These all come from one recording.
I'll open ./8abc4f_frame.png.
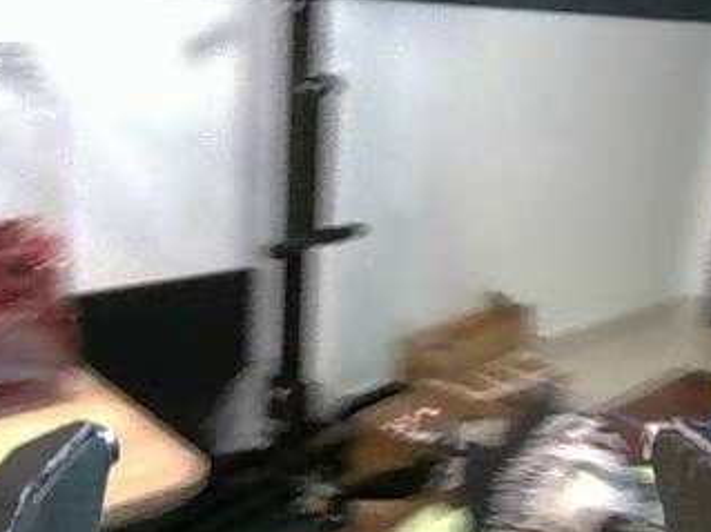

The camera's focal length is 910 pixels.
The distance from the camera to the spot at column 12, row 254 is 63 centimetres.
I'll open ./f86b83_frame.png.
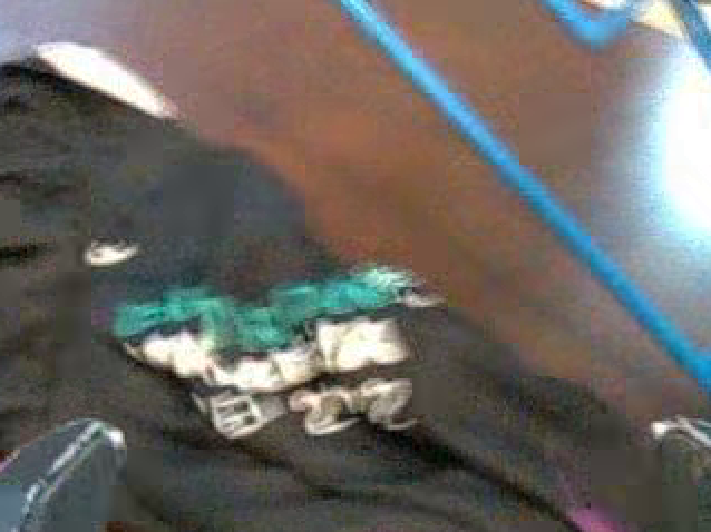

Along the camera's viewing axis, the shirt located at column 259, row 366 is 33 centimetres out.
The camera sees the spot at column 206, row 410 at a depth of 33 centimetres.
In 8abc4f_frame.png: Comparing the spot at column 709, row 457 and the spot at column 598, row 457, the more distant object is the spot at column 598, row 457.
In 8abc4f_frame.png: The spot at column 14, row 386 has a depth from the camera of 65 centimetres.
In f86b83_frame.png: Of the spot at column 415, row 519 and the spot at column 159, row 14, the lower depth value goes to the spot at column 415, row 519.
